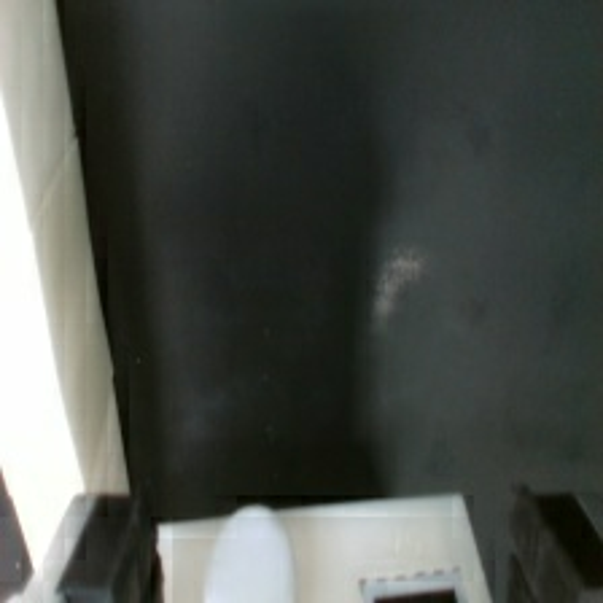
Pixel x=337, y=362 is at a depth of 0.157 m.
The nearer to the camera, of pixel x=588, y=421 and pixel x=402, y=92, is pixel x=402, y=92.
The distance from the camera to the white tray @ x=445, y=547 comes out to 0.110 m.
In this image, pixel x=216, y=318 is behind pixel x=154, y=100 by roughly 0.027 m.
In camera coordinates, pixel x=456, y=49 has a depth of 0.120 m.
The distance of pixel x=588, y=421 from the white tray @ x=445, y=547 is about 0.105 m.
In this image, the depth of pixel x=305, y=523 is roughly 0.114 m.
